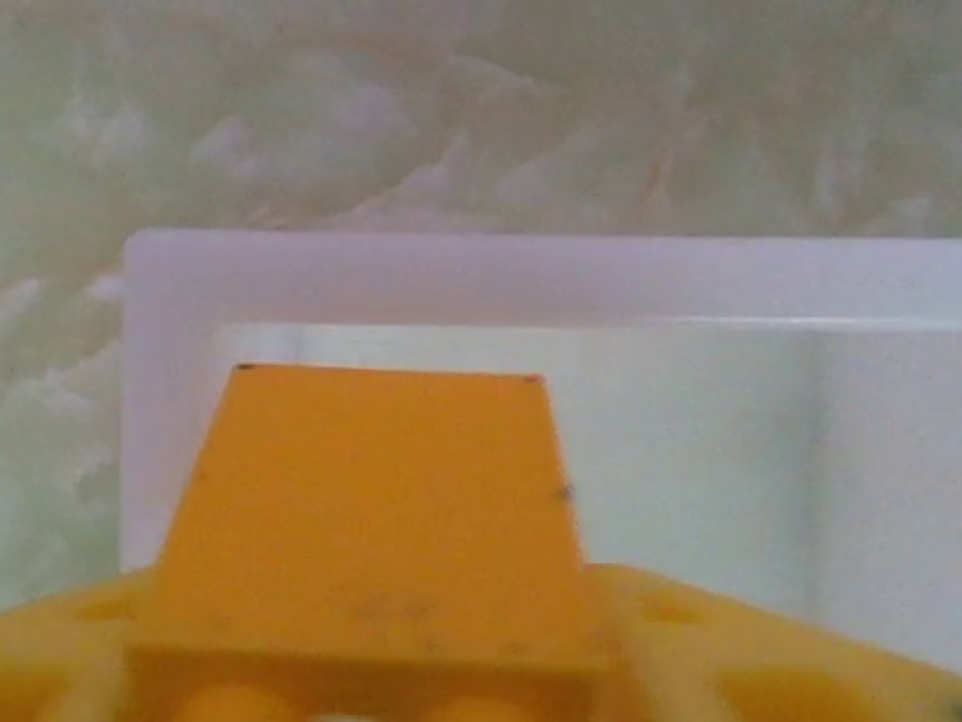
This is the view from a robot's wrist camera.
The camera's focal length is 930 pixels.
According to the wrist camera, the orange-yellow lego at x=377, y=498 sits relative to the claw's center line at 15 millimetres up.
